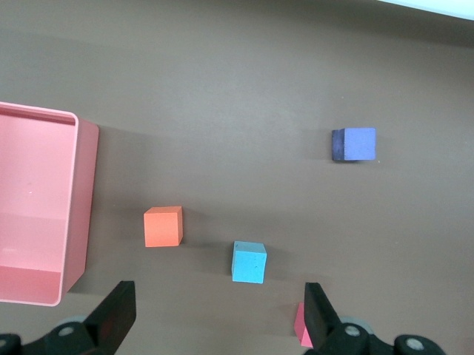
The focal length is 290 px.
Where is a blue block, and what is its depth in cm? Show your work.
Position in the image: (249, 259)
Edge pixels: (247, 281), (250, 242)
Size in pixels = √((250 - 247)² + (281 - 242)²) = 39 px
Physical size ≈ 7.4 cm
Distance from the camera = focal length · physical size / size in pixels = 290 · 7.4 / 39 = 55.0 cm
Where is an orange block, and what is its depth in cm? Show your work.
Position in the image: (164, 221)
Edge pixels: (145, 227), (182, 226)
Size in pixels = √((182 - 145)² + (227 - 226)²) = 37 px
Physical size ≈ 6.5 cm
Distance from the camera = focal length · physical size / size in pixels = 290 · 6.5 / 37 = 50.9 cm
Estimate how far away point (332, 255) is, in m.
0.602
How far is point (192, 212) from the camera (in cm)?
57.6
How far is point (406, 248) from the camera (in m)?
0.610
